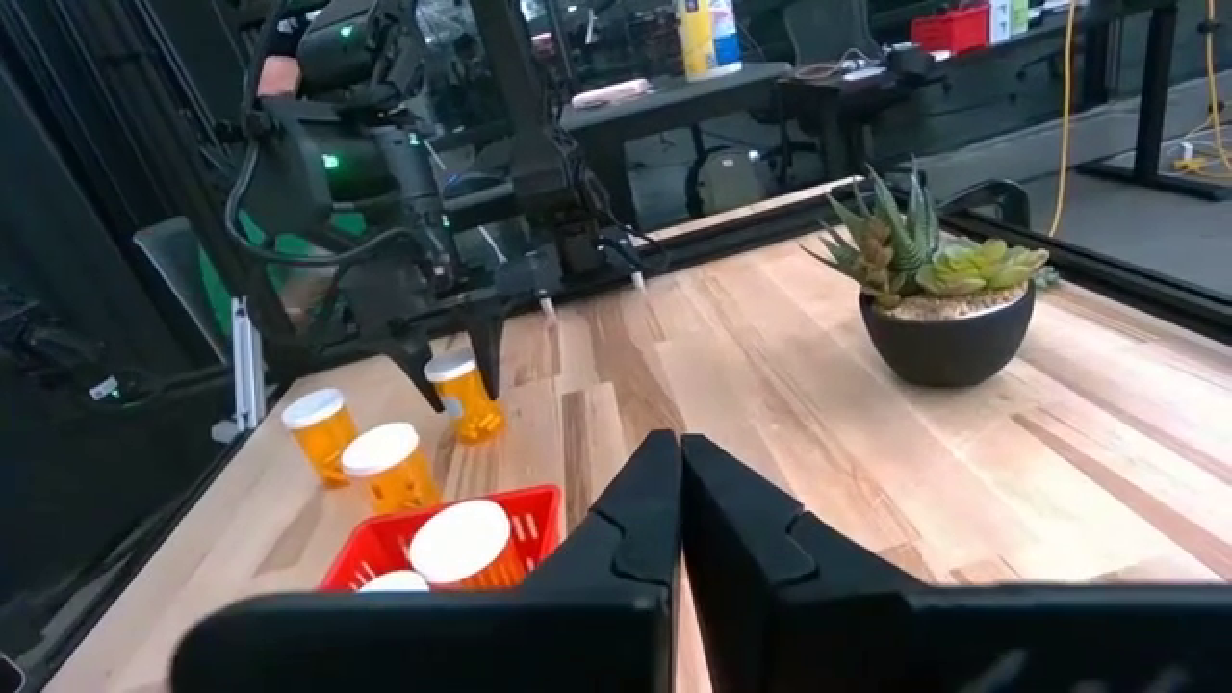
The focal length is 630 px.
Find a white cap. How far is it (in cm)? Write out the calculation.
Location: (378, 451)
Edges: (344, 467), (414, 432)
Span in the image = sqrt((414 - 344)**2 + (467 - 432)**2) = 78 px
Real span ~ 4.4 cm
Distance = focal length * real span / span in the image = 630 * 4.4 / 78 = 35.5 cm
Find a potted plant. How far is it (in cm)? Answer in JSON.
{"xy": [948, 287], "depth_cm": 37.3}
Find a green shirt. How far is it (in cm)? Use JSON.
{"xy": [349, 222], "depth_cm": 40.1}
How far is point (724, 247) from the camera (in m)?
0.730
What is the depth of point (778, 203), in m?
0.856
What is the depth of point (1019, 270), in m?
0.357
